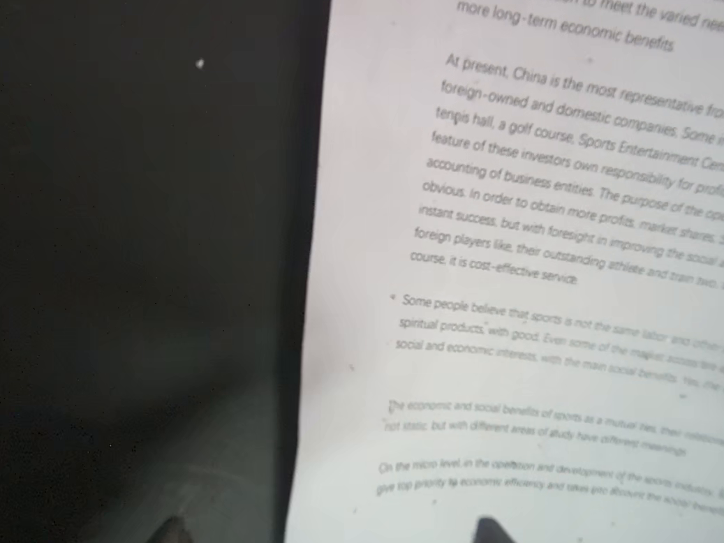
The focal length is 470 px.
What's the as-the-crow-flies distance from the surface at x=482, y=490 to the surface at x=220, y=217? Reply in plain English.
It's about 12.2cm.
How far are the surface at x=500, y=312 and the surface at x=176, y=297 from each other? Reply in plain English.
I get 9.4cm.
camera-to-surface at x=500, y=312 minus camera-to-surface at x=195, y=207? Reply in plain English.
3.7cm more distance.
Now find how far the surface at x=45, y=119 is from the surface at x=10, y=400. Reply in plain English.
My estimate is 5.4cm.
